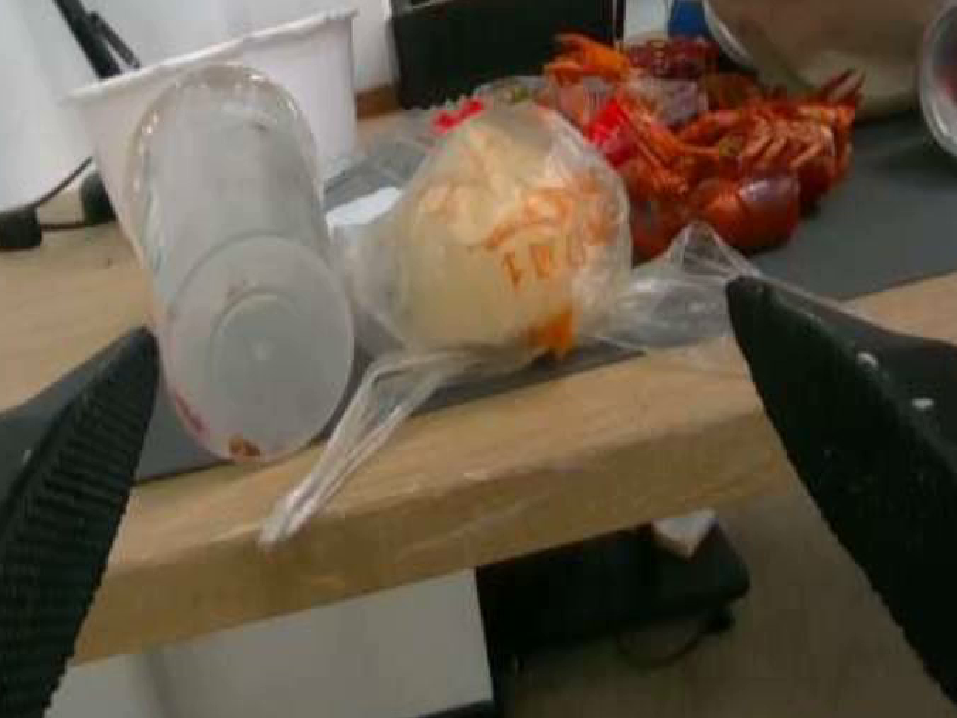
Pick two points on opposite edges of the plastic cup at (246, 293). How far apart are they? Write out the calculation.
Real size ≈ 14.1 cm
Opposite edges: (199, 69), (281, 455)
Size in pixels = √((281 - 199)² + (455 - 69)²) = 395 px
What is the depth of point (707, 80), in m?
0.351
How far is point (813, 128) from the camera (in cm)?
26.7
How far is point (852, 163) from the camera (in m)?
0.297
